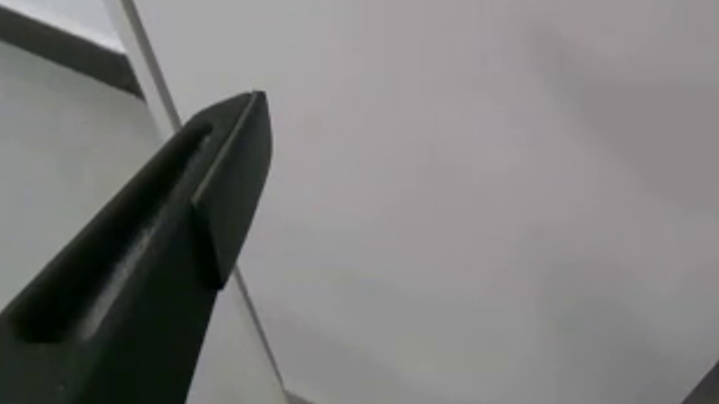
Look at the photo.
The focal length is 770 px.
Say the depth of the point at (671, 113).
24.6cm
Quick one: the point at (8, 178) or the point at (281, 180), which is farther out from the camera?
The point at (8, 178)
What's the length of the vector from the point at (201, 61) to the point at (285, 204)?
10.3cm
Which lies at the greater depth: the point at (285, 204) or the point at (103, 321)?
The point at (285, 204)
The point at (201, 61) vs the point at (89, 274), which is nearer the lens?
The point at (89, 274)
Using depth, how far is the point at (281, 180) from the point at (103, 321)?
32.0cm
